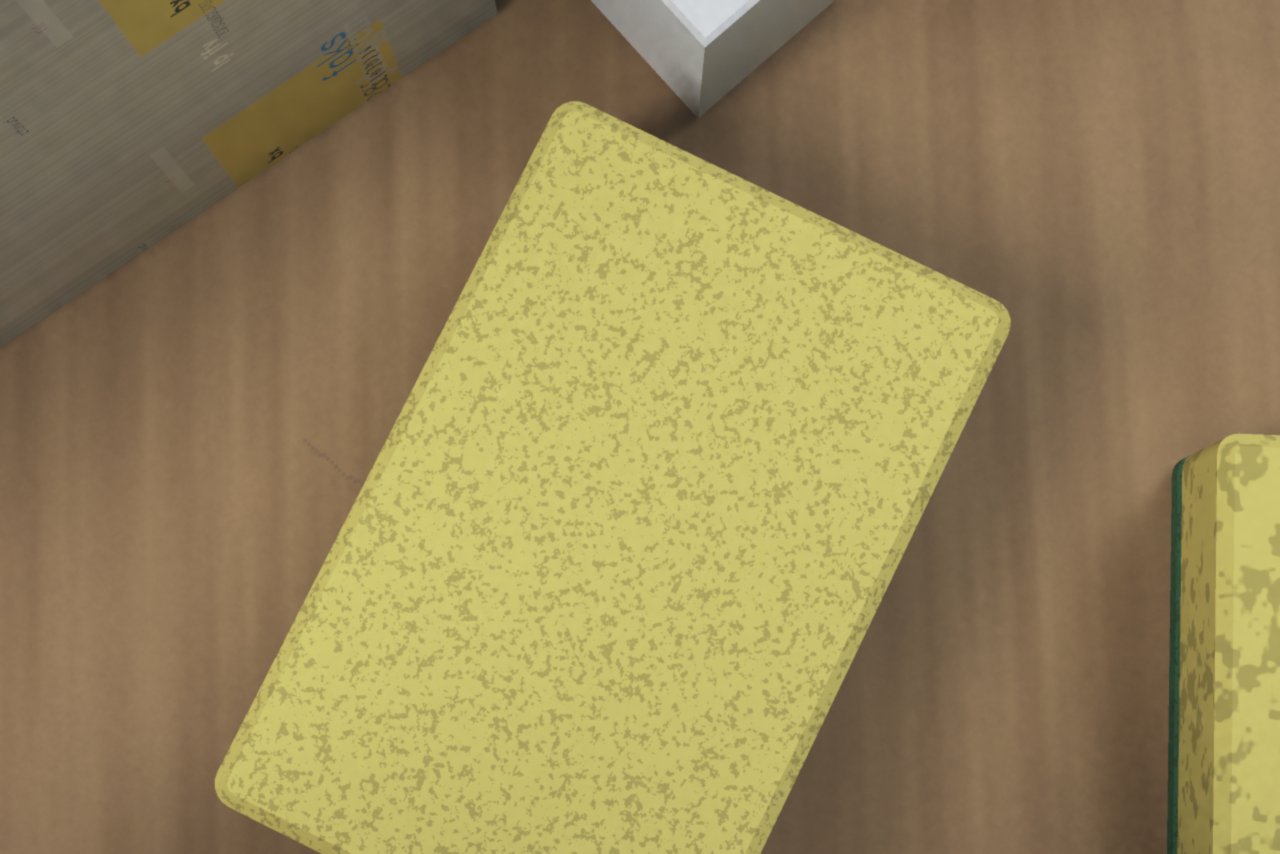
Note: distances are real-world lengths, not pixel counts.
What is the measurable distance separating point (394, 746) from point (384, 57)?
0.106 metres

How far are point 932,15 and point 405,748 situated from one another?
14.4 cm

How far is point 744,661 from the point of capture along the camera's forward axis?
313 millimetres

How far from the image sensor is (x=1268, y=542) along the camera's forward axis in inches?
12.75

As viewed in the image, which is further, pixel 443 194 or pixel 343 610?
pixel 443 194

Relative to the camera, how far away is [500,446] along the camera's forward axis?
12.49 inches

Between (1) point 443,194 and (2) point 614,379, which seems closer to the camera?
(2) point 614,379

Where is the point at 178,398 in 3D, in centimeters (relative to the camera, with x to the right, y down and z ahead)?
(-7.2, -0.4, 35.8)

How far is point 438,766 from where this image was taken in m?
0.312

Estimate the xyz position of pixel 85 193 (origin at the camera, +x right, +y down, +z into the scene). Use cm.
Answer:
(-7.7, -3.3, 32.1)

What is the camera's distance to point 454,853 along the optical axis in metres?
0.310

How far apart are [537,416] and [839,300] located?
4.5 cm

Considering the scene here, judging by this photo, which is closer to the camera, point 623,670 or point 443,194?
point 623,670

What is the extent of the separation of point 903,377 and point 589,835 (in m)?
0.076

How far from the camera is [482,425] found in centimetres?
31.8

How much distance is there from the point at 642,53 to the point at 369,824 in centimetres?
12.9

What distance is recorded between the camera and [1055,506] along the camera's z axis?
35.6cm

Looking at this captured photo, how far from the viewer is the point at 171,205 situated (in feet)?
1.145

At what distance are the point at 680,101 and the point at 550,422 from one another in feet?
0.234

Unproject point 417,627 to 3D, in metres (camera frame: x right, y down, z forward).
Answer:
(-0.030, 0.027, 0.314)

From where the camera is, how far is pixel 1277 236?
361 millimetres
